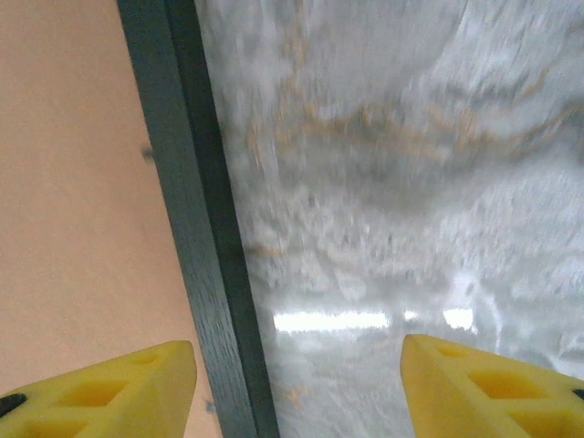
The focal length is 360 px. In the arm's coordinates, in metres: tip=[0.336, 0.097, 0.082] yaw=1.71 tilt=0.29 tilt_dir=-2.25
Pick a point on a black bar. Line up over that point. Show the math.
Black bar: at (162, 31)
Where the gripper would land: (326, 262)
Error right in the picture: about -0.055 m
Error up in the picture: about 0.092 m
Picture right, in the arm's axes = (cos(yaw), sin(yaw)) = (cos(1.71), sin(1.71)) = (-0.139, 0.990)
Picture up, in the arm's axes = (-sin(yaw), cos(yaw)) = (-0.990, -0.139)
Move = error right * picture right + error up * picture up = -0.055 * (-0.139, 0.990) + 0.092 * (-0.990, -0.139) = (-0.083, -0.067) m
Goal = tip + move = (0.336, 0.097) + (-0.083, -0.067) = (0.253, 0.030) m
Distance to move = sqrt((-0.083)^2 + (-0.067)^2) = 0.107 m
Lined up before moving (within 0.02 m)? 0.107 >= 0.02, so no
